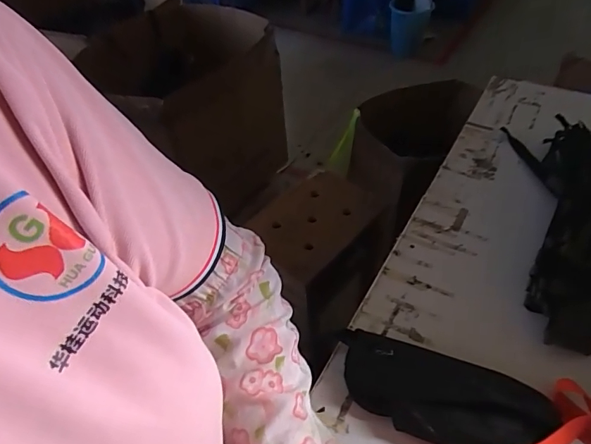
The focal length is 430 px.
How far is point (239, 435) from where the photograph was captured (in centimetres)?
28.2

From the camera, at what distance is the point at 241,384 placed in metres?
0.287

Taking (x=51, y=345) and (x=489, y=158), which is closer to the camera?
(x=51, y=345)

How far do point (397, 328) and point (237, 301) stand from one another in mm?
426

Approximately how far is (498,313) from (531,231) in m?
0.195

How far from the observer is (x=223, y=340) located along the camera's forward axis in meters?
0.305

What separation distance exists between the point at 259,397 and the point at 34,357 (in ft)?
0.489

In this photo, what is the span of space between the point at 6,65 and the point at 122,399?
0.493ft

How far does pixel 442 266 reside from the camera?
749 millimetres

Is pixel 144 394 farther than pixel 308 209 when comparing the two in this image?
No

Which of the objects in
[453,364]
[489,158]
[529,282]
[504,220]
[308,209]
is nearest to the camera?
[453,364]

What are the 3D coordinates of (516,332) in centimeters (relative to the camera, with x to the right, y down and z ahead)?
(33.9, 16.9, 64.0)

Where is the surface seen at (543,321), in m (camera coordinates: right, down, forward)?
(0.385, 0.155, 0.648)

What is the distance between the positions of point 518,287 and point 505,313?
55 millimetres

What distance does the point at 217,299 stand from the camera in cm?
31.3

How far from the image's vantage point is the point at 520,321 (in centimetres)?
65.5

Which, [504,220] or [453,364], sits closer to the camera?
[453,364]

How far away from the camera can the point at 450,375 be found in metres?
0.532

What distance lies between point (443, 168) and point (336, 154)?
918mm

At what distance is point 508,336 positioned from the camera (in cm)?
63.6

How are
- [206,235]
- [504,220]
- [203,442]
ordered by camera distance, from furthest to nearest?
1. [504,220]
2. [206,235]
3. [203,442]

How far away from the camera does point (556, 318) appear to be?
25.38 inches

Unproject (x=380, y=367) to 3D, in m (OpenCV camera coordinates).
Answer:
(0.110, 0.188, 0.544)
